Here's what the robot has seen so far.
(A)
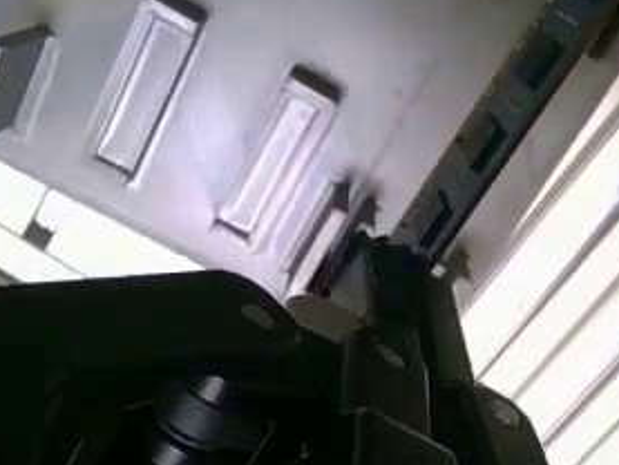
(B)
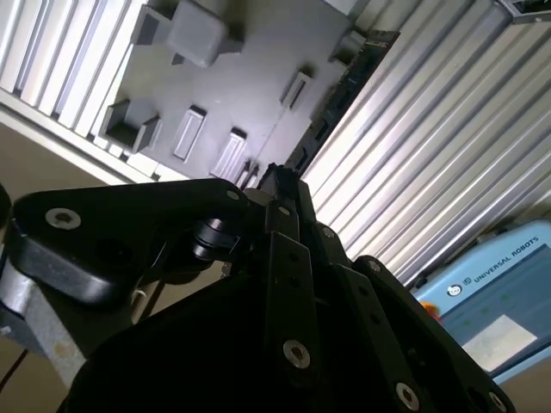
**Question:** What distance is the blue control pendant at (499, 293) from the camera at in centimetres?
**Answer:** Around 40.4 centimetres.

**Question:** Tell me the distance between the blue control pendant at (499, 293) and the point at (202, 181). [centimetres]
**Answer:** Around 43.2 centimetres.

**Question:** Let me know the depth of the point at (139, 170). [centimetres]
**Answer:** Around 38.5 centimetres.

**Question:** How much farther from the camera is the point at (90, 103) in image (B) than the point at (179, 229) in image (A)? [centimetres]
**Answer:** 4.9 centimetres.

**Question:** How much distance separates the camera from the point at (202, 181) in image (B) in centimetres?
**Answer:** Around 10.8 centimetres.

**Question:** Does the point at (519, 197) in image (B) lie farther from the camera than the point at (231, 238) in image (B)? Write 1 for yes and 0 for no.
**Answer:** 1

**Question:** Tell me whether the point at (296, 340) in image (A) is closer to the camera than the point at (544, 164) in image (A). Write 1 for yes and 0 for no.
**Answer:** 1

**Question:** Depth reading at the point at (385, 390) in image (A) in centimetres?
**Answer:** Around 10.5 centimetres.

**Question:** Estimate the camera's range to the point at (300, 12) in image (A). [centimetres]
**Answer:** Around 28.0 centimetres.

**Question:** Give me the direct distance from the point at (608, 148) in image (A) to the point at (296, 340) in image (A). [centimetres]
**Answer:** Around 21.5 centimetres.

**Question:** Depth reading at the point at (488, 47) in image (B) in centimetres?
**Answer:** Around 32.2 centimetres.

